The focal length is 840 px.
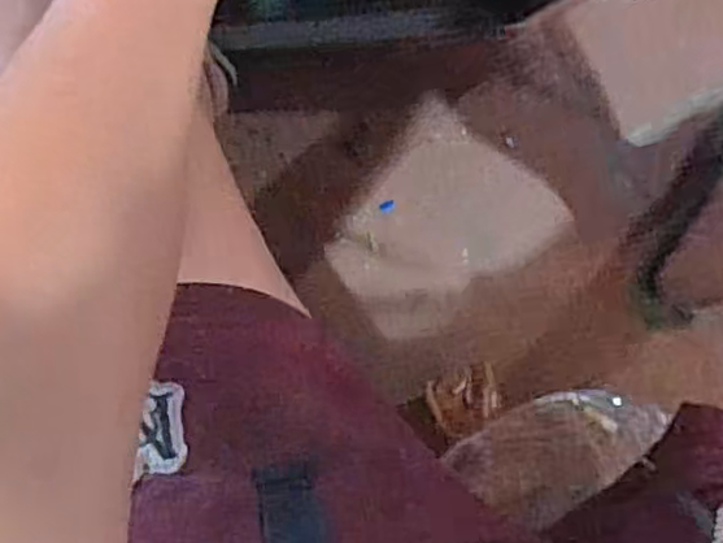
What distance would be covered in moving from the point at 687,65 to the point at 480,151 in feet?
0.72

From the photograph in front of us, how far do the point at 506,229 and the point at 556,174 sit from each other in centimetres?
7.7

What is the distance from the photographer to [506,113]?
2.972ft

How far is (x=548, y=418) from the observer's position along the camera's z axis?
0.66 metres

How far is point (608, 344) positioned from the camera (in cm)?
94.4

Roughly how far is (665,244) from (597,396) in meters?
0.32

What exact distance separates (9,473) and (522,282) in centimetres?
79.2

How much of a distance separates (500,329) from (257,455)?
2.049ft

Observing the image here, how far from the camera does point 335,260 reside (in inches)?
35.81

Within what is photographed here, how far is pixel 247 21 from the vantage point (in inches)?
32.02

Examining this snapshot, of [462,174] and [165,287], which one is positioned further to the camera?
[462,174]

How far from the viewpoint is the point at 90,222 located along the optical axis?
0.776 feet

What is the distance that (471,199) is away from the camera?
922mm

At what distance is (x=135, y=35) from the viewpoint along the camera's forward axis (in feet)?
0.91

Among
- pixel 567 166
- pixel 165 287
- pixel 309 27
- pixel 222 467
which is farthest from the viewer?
pixel 567 166

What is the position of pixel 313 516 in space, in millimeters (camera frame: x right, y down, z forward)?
(-20, 99, 342)

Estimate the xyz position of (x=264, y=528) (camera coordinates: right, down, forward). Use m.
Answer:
(-0.039, 0.102, 0.334)

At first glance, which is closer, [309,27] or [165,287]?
[165,287]

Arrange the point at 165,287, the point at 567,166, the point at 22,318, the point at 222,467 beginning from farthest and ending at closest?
the point at 567,166 > the point at 222,467 > the point at 165,287 > the point at 22,318

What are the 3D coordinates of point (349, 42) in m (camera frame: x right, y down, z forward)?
(-0.014, -0.233, 0.857)

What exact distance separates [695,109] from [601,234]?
0.512 feet

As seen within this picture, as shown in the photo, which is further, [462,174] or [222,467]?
[462,174]

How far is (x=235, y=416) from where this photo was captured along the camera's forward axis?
1.141 ft
